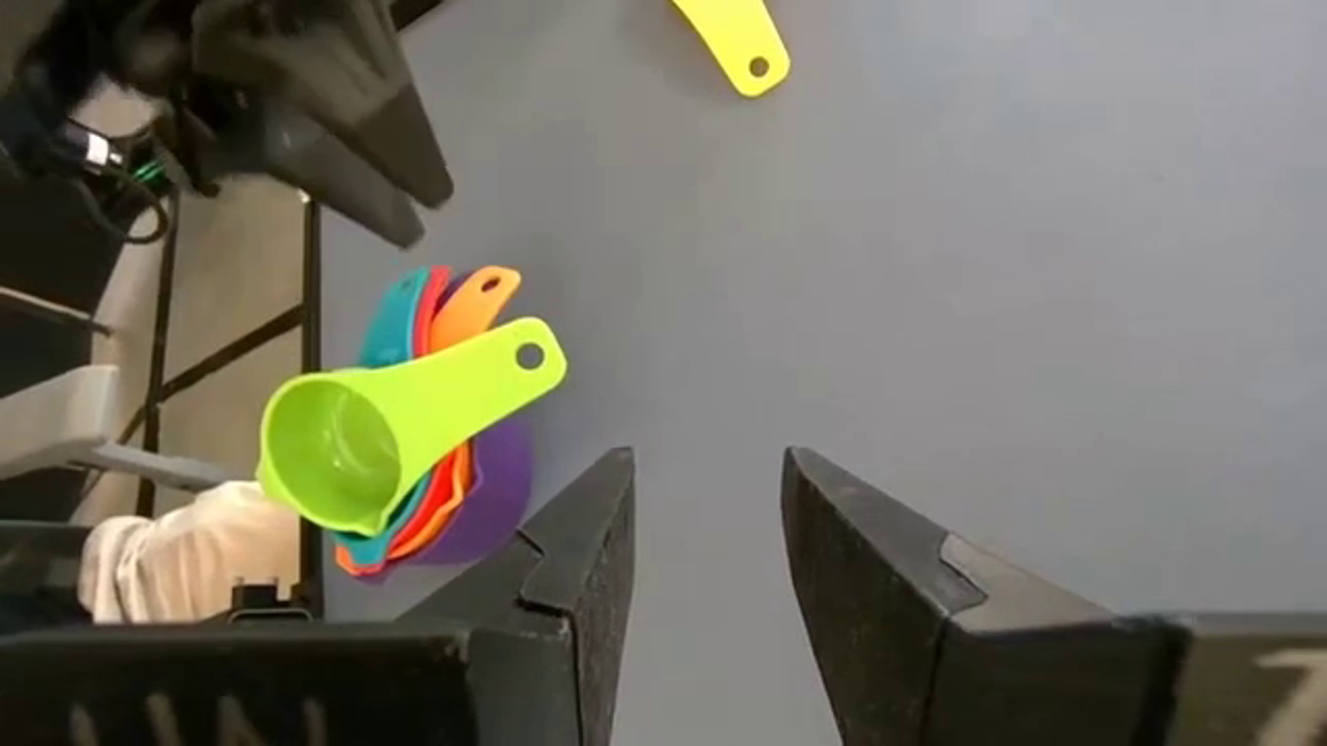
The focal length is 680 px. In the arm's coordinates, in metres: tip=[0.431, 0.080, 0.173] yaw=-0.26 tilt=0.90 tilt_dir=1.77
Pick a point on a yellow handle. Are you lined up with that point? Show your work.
Yellow handle: pixel (768, 65)
Going straight down, the gripper lands at: (910, 591)
Error right in the picture: about -0.028 m
Error up in the picture: about 0.247 m
Picture right, in the arm's axes = (cos(yaw), sin(yaw)) = (cos(-0.26), sin(-0.26)) = (0.966, -0.257)
Picture up, in the arm's axes = (-sin(yaw), cos(yaw)) = (0.257, 0.966)
Move = error right * picture right + error up * picture up = -0.028 * (0.966, -0.257) + 0.247 * (0.257, 0.966) = (0.036, 0.246) m
New position = tip + move = (0.431, 0.080) + (0.036, 0.246) = (0.467, 0.326) m
Distance to move = sqrt(0.036^2 + 0.246^2) = 0.249 m
Lined up (within 0.02 m)? 0.249 >= 0.02, so no
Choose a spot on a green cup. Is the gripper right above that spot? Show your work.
Green cup: pixel (361, 425)
Going straight down, the gripper lands at: (910, 591)
Error right in the picture: about -0.186 m
Error up in the picture: about 0.064 m
Picture right, in the arm's axes = (cos(yaw), sin(yaw)) = (cos(-0.26), sin(-0.26)) = (0.966, -0.257)
Picture up, in the arm's axes = (-sin(yaw), cos(yaw)) = (0.257, 0.966)
Move = error right * picture right + error up * picture up = -0.186 * (0.966, -0.257) + 0.064 * (0.257, 0.966) = (-0.163, 0.110) m
New position = tip + move = (0.431, 0.080) + (-0.163, 0.110) = (0.268, 0.190) m
Distance to move = sqrt((-0.163)^2 + 0.110^2) = 0.197 m
Lined up (within 0.02 m)? 0.197 >= 0.02, so no
